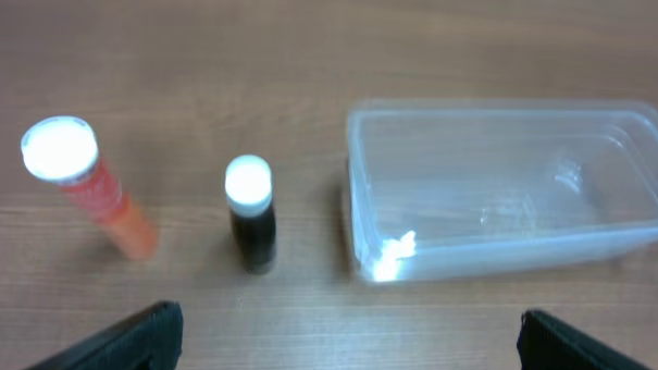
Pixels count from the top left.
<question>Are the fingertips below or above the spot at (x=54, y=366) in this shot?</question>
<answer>Above</answer>
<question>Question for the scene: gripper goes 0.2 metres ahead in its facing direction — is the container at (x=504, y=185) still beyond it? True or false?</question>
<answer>True</answer>
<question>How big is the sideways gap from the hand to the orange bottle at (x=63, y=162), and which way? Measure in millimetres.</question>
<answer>Left by 152 millimetres</answer>
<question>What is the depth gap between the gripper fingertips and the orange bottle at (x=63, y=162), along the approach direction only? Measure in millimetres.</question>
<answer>105 millimetres</answer>
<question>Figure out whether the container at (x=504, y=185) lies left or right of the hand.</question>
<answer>Right</answer>
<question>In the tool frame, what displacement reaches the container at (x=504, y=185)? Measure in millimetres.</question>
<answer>Right by 177 millimetres, down by 94 millimetres, forward by 298 millimetres</answer>
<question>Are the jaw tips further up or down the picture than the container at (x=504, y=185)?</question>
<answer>Down</answer>
